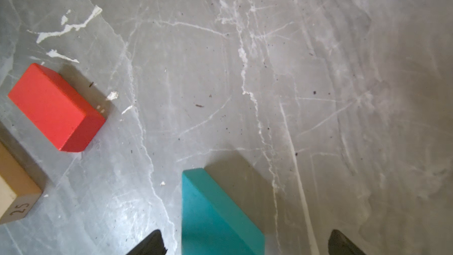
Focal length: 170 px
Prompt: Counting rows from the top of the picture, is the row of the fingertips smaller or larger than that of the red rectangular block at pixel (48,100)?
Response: larger

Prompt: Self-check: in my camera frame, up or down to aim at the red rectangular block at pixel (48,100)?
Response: up

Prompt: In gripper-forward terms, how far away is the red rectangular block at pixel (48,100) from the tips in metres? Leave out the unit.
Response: 0.054

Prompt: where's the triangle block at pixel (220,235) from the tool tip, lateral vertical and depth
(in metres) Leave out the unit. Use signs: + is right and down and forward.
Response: (-0.010, -0.005, -0.002)

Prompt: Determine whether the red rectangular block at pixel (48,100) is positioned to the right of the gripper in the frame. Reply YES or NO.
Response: NO

